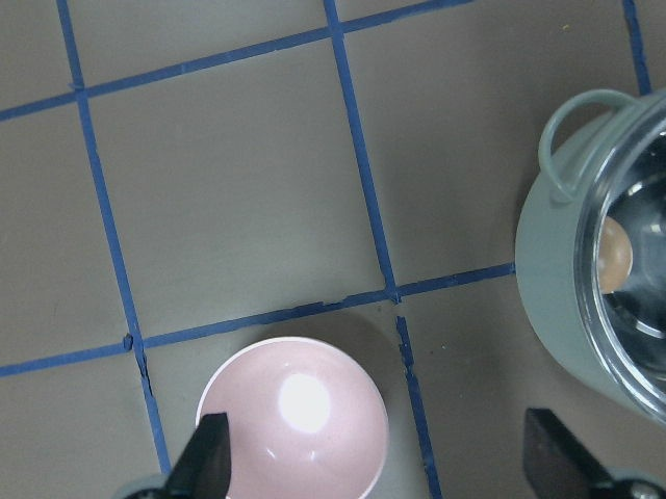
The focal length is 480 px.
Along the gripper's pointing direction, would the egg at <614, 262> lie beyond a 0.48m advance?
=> no
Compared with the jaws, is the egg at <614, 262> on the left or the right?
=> right
